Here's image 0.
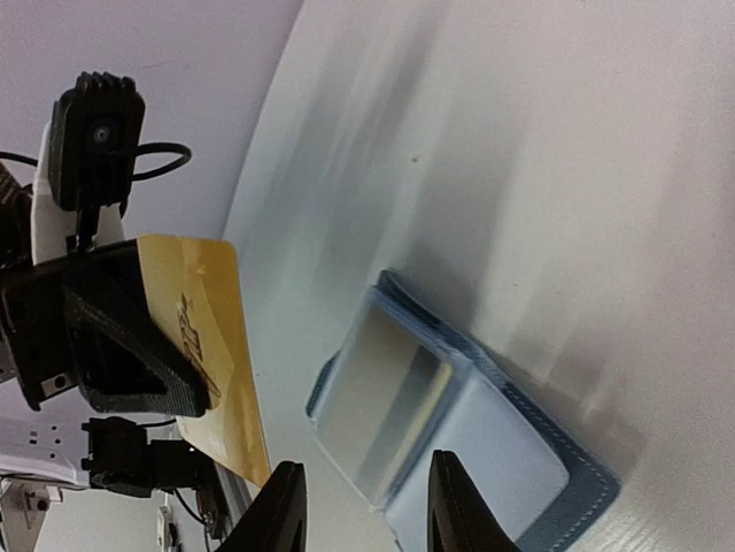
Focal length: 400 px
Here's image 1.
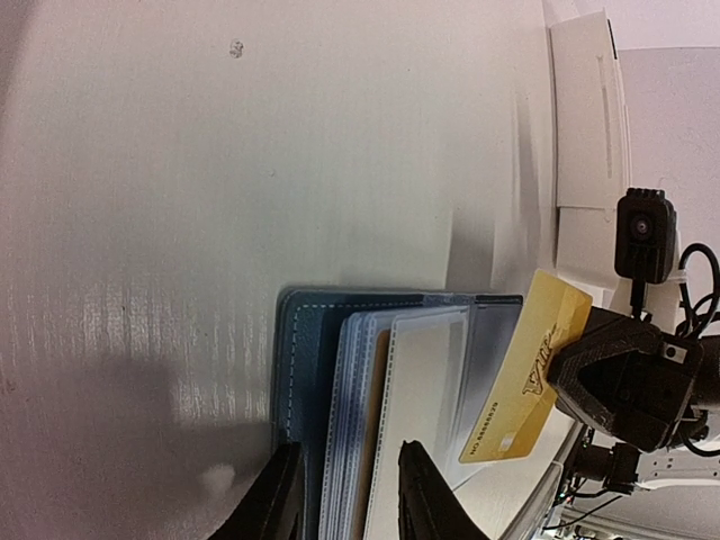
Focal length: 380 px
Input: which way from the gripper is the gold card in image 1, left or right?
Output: right
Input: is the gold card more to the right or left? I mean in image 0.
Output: left
